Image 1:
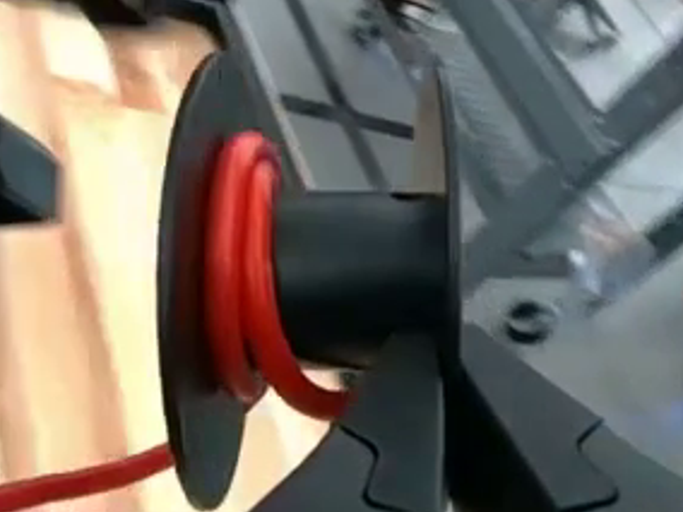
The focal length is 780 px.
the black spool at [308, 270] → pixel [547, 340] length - 2.01 meters
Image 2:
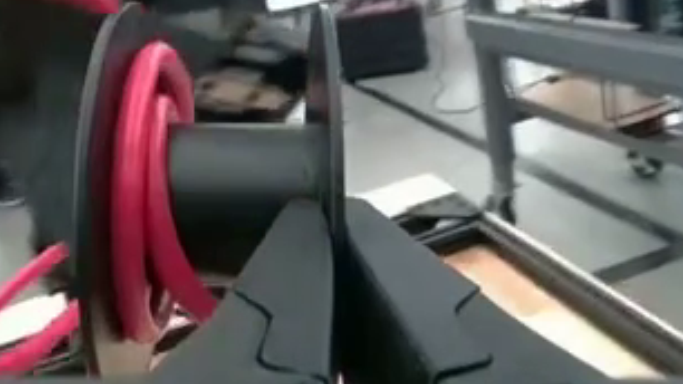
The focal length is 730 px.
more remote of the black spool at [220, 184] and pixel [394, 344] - The black spool at [220, 184]
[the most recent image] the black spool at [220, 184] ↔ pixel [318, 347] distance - 0.06 meters
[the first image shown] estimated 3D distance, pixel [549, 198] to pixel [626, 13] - 2.80 meters
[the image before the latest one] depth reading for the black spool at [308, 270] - 0.12 meters
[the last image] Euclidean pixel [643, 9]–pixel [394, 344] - 2.19 meters
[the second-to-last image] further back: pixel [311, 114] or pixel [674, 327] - Pixel [674, 327]
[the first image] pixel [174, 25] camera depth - 0.61 meters
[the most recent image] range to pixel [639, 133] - 1.79 meters
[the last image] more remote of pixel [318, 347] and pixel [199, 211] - Pixel [199, 211]
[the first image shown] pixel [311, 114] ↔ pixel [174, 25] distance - 1.51 meters
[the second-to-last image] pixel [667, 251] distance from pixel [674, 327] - 0.89 meters
